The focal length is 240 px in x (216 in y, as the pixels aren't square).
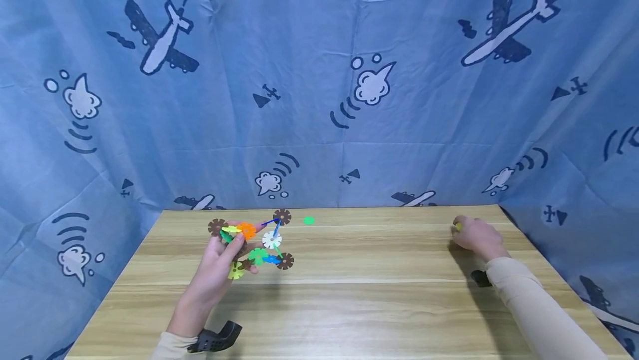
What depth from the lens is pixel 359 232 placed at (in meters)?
0.636

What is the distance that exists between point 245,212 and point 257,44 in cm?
48.6

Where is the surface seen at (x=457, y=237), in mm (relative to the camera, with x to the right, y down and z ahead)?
(340, 146, 549)

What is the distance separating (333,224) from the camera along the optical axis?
0.660m

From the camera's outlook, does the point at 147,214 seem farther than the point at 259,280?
Yes

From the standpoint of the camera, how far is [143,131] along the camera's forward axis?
553mm

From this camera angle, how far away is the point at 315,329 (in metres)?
0.462

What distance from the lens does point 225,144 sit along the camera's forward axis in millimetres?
583

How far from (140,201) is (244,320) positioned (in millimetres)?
485

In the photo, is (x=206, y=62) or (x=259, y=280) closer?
(x=206, y=62)

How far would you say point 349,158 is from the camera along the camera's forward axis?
1.981ft

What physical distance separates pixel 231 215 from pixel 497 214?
0.763 metres

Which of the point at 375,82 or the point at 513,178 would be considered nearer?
the point at 375,82

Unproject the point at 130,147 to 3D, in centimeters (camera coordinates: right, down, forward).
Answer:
(-43.7, -8.8, 58.3)

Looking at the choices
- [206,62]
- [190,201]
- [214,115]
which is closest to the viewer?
[206,62]

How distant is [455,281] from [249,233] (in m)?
0.463

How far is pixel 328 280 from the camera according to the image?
1.760 feet

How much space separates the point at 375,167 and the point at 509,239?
0.387 metres

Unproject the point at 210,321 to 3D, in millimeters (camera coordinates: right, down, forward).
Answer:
(-201, 316, 481)

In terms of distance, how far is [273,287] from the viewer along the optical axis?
53.3 centimetres

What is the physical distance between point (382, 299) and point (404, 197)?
310mm

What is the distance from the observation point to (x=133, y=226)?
2.174 ft

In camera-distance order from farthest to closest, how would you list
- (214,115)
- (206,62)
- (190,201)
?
(190,201) → (214,115) → (206,62)
